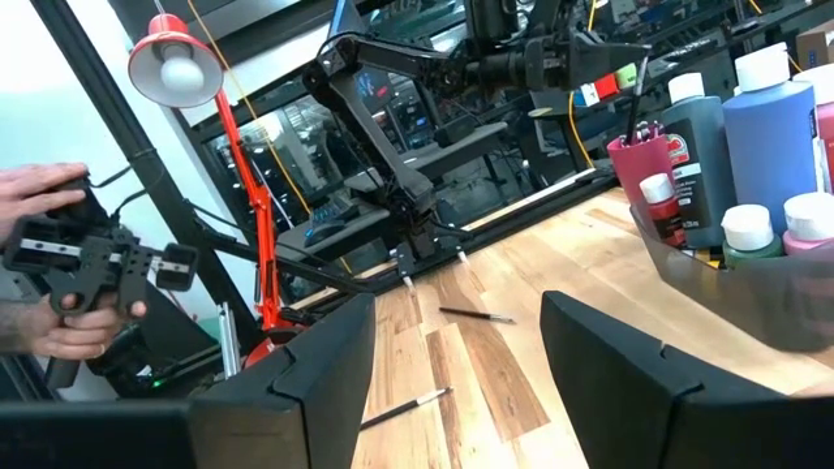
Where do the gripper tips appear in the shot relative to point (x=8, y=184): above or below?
below

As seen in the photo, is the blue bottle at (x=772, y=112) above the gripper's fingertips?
yes

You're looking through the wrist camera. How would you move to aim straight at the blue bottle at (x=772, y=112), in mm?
right 219 millimetres, up 33 millimetres

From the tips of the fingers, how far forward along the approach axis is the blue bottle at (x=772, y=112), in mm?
approximately 196 millimetres

